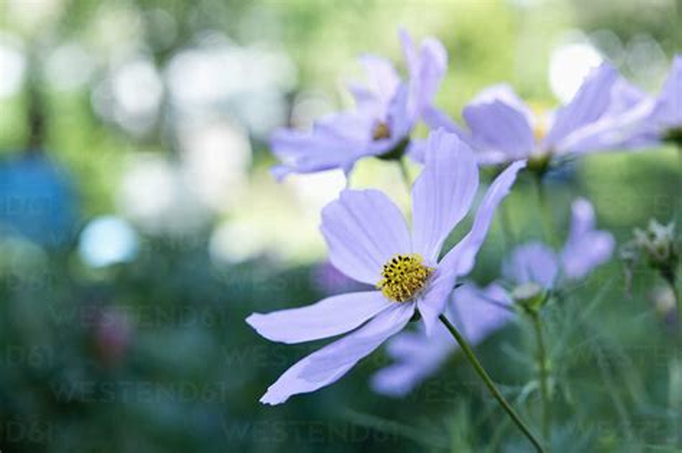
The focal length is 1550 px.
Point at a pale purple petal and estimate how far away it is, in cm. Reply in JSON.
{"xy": [465, 249], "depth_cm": 29.8}
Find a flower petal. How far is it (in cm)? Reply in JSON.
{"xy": [338, 355], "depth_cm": 30.1}
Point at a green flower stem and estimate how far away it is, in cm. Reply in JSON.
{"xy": [543, 374], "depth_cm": 34.8}
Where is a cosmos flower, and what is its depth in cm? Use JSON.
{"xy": [387, 266], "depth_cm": 34.1}
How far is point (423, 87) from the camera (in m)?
0.380
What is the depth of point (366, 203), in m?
0.341
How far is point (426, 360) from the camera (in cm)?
50.6
